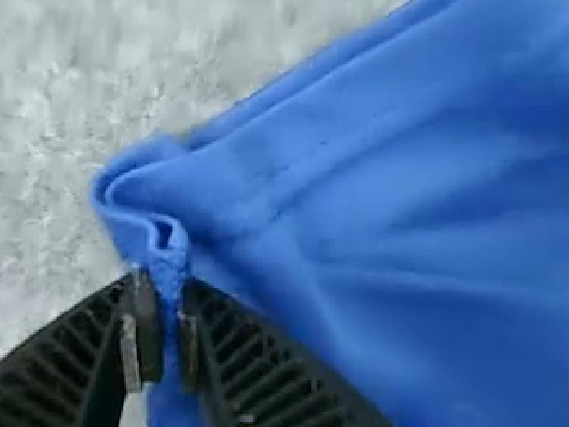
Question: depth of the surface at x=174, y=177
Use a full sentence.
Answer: The distance between the lens and the surface at x=174, y=177 is 12.8 centimetres.

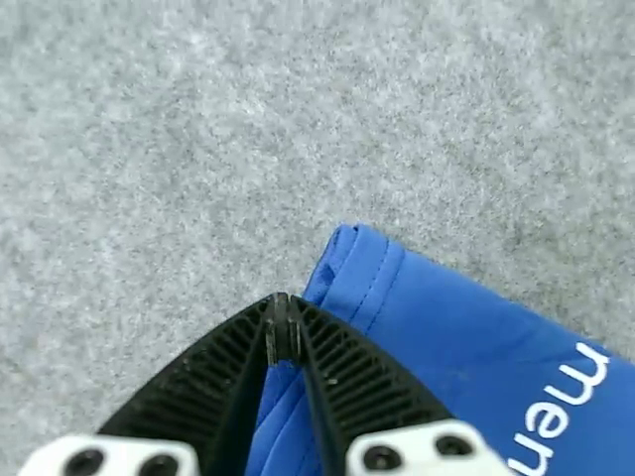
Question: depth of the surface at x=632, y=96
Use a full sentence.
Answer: The distance between the lens and the surface at x=632, y=96 is 15.8 centimetres.

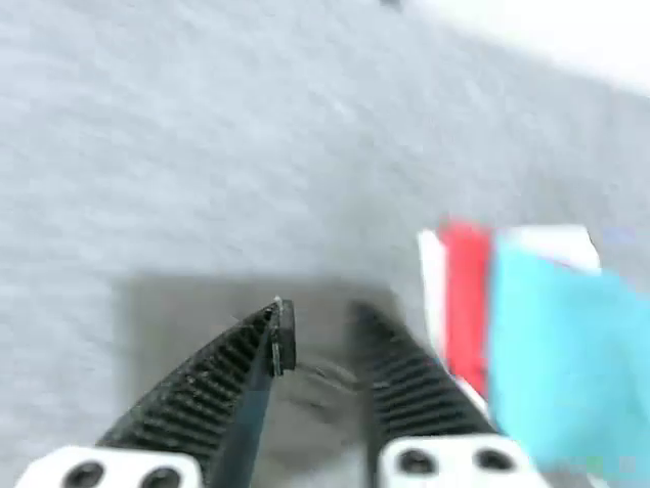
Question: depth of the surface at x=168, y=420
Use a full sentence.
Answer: The distance between the lens and the surface at x=168, y=420 is 8.4 centimetres.

